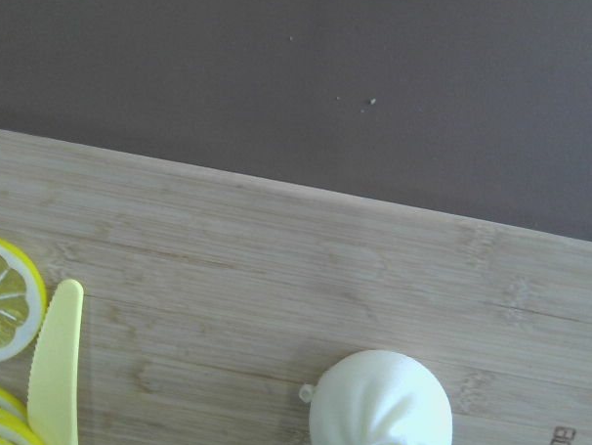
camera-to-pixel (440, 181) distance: 20.7 centimeters
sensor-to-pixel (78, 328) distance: 19.7 centimeters
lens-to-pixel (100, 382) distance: 20.7 centimeters
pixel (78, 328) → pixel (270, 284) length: 8.5 centimeters
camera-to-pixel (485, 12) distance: 19.5 centimeters
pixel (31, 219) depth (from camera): 19.2 centimeters
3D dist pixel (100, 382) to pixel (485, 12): 23.6 centimeters
